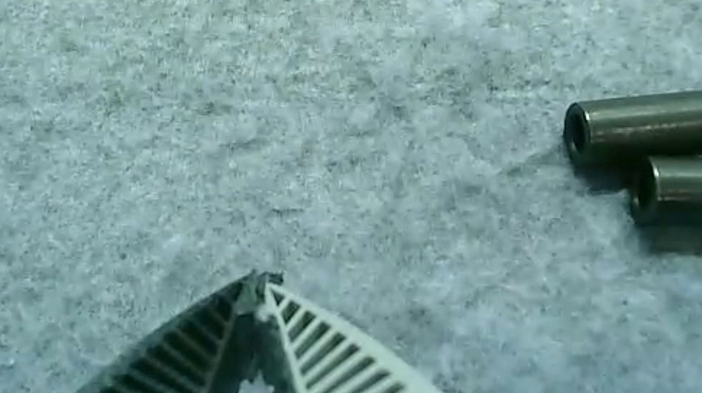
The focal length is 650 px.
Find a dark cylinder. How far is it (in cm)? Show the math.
Position in the image: (617, 130)
Endpoints: (638, 97), (644, 155)
Size in pixels = √((644 - 638)² + (155 - 97)²) = 58 px
True size ≈ 1.6 cm
Depth = focal length · true size / size in pixels = 650 · 1.6 / 58 = 17.9 cm
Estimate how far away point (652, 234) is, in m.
0.17
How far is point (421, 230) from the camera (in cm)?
18.2
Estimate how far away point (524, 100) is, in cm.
19.6
